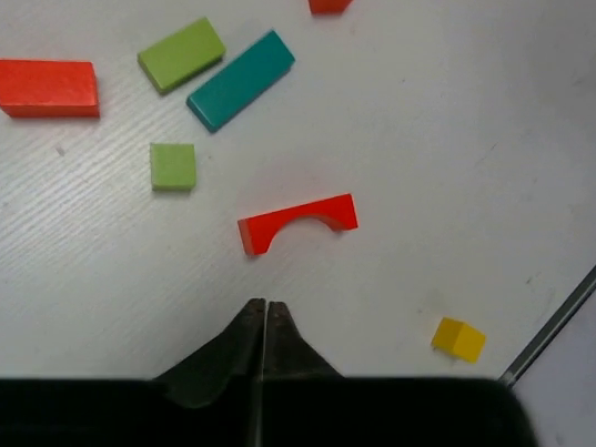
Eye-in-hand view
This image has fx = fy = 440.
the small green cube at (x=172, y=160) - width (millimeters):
25
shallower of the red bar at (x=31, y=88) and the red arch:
red bar
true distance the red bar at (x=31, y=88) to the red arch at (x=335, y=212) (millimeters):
190
